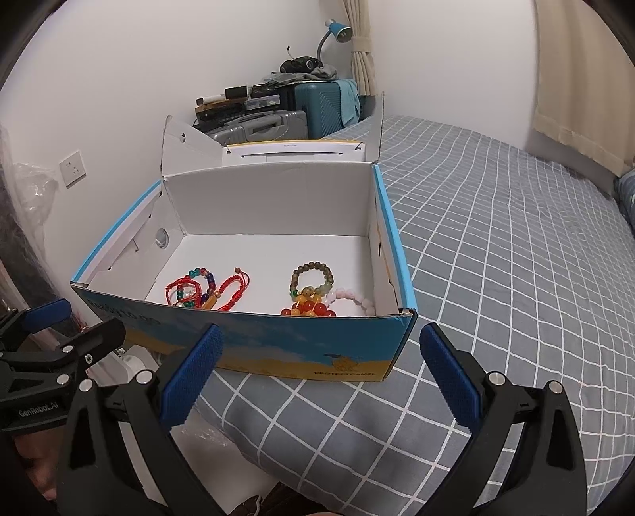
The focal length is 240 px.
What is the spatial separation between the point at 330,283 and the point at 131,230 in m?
0.284

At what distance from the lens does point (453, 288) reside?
28.8cm

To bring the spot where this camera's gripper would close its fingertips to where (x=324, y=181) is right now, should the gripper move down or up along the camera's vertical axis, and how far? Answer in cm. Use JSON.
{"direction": "up", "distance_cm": 14.0}

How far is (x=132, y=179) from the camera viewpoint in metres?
0.627

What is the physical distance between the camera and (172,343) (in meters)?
0.195

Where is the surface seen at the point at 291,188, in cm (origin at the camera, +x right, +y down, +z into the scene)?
(-4.6, -9.8, 32.8)

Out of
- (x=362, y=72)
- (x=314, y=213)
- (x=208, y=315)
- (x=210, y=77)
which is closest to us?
(x=208, y=315)

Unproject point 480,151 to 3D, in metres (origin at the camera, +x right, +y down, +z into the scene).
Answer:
(0.644, -0.444, 0.782)

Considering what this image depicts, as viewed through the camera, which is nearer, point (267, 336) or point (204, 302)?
point (267, 336)

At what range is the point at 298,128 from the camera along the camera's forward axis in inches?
33.64

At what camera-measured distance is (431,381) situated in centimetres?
20.0

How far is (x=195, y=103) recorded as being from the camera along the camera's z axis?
0.693m

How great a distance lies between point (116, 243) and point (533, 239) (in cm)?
73.5

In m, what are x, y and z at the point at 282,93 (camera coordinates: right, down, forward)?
(-0.172, -0.685, 0.837)

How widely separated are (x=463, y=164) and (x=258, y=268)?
76.6 centimetres

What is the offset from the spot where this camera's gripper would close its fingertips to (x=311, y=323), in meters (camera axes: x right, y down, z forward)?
(-0.008, 0.001, 0.009)

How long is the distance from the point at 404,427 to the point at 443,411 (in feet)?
0.133

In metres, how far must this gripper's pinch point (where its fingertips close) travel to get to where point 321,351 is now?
0.046

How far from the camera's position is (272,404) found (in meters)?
0.197

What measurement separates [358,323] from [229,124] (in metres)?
0.815

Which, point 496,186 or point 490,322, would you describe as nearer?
point 490,322

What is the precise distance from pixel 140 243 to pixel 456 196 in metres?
0.645

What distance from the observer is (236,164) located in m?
0.530

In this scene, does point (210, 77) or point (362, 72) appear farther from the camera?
point (362, 72)

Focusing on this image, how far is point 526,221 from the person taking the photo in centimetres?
44.0

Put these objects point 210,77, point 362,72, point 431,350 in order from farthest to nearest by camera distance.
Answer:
point 362,72 → point 210,77 → point 431,350

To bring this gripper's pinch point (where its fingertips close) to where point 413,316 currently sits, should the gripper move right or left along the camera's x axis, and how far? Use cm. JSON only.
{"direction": "right", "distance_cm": 5.2}
